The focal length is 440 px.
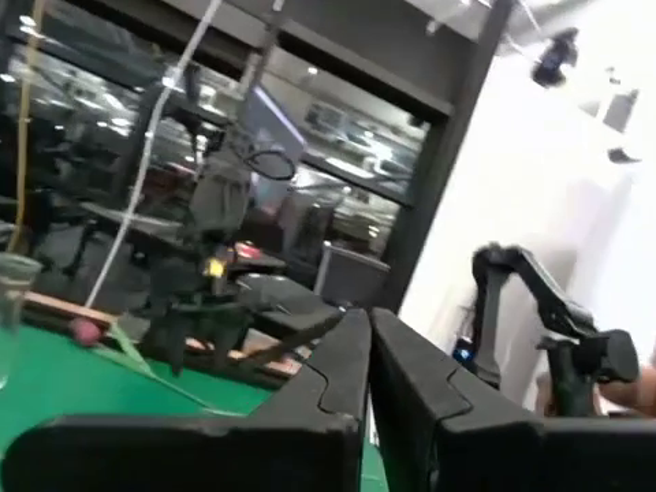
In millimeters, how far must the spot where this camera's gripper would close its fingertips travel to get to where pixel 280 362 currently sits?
794

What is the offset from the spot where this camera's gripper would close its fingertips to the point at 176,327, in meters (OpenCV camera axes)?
(-0.194, 0.079, 0.427)

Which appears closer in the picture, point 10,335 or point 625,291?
point 10,335

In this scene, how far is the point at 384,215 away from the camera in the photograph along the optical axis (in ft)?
12.190

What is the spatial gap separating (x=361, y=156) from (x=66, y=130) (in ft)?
6.920

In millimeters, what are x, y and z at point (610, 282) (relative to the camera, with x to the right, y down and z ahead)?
(1961, 252, 3045)

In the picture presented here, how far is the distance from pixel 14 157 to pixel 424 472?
139.32 inches

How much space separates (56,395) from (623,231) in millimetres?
3468

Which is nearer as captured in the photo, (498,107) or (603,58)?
(603,58)

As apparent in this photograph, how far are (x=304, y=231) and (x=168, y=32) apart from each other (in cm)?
167.5

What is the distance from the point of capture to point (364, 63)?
121.57 inches

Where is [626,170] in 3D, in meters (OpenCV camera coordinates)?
(2.136, -0.542, 3.136)

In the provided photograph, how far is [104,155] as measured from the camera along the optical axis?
10.073 feet

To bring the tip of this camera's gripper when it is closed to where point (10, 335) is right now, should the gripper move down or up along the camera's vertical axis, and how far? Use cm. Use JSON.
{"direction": "down", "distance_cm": 7.9}

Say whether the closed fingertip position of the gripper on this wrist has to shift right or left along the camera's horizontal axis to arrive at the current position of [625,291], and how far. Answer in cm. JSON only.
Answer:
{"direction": "right", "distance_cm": 199.7}

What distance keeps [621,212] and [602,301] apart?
2.086 ft

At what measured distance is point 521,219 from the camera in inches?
133.84

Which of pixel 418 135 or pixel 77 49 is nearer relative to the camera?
pixel 77 49

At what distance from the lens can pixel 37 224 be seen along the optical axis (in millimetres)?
3004

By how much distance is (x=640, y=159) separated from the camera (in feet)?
9.840

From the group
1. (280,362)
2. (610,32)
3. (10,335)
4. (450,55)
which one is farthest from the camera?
(450,55)

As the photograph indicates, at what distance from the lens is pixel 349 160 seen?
3513 mm

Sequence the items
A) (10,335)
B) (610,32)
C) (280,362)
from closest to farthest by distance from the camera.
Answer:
(10,335)
(280,362)
(610,32)

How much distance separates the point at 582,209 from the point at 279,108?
113.00 inches

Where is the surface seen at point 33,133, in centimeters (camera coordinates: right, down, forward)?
(-195.1, -74.6, 291.8)

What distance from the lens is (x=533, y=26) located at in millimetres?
3075

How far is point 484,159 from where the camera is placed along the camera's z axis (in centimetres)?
339.7
